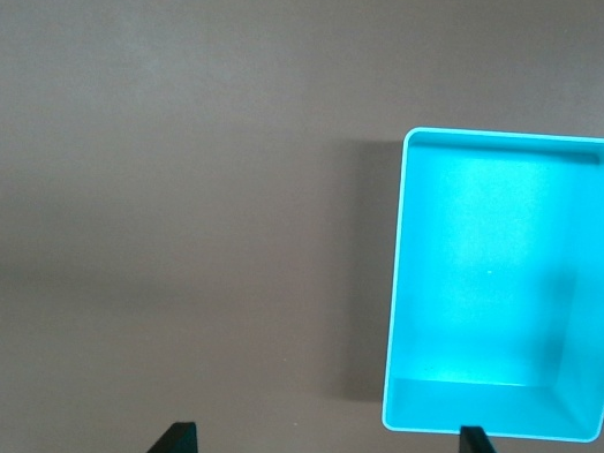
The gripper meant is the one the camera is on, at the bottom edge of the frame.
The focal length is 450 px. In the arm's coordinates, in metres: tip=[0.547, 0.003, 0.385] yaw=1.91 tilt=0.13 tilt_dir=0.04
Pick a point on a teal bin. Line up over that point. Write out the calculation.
Teal bin: at (522, 227)
Where the gripper would land: (362, 245)
Gap right in the image ~ 0.190 m
Gap up in the image ~ 0.021 m
Image right, in the arm's axes = (cos(yaw), sin(yaw)) = (cos(1.91), sin(1.91)) = (-0.333, 0.943)
Image up, in the arm's axes = (-sin(yaw), cos(yaw)) = (-0.943, -0.333)
Move = gap right * image right + gap up * image up = 0.190 * (-0.333, 0.943) + 0.021 * (-0.943, -0.333) = (-0.083, 0.172) m
Target = tip + move = (0.547, 0.003) + (-0.083, 0.172) = (0.464, 0.175) m
Distance to move = sqrt((-0.083)**2 + 0.172**2) = 0.191 m
Lined up before moving (within 0.02 m)? 0.191 >= 0.02, so no
